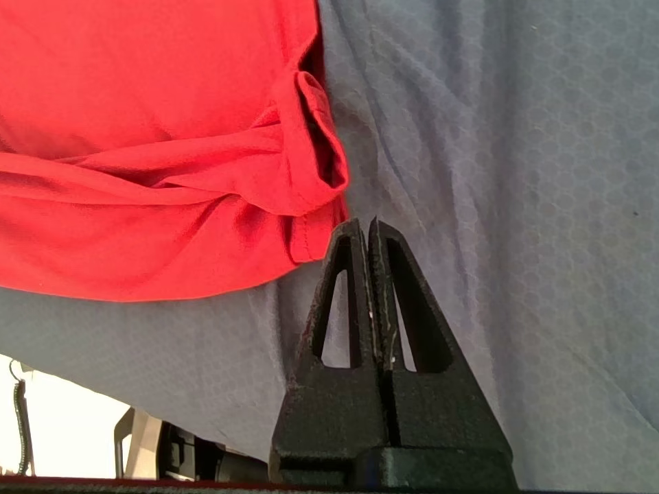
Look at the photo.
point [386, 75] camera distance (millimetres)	206
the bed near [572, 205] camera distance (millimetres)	189
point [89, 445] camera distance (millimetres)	1250
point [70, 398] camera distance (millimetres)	1258
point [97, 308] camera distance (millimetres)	314
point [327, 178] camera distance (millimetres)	180
